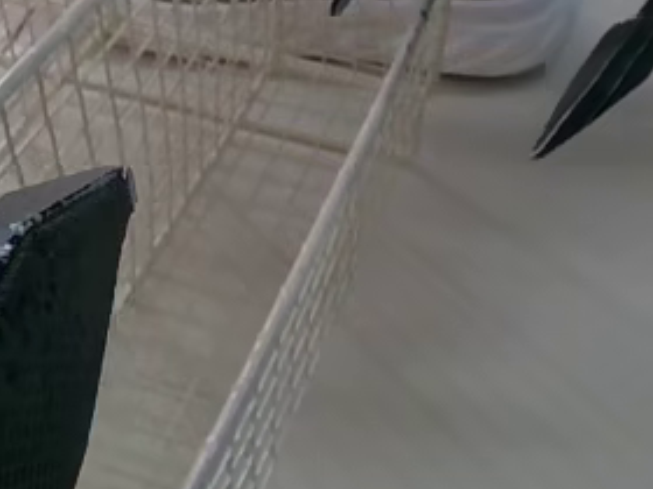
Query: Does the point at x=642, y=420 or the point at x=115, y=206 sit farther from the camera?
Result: The point at x=642, y=420
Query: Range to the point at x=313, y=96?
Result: 39.3 cm
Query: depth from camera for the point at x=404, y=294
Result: 33.1 cm
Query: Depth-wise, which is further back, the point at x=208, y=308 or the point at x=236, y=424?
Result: The point at x=208, y=308
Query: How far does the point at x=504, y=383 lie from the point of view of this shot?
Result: 30.9 cm
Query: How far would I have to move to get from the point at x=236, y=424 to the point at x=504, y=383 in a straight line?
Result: 15.0 cm
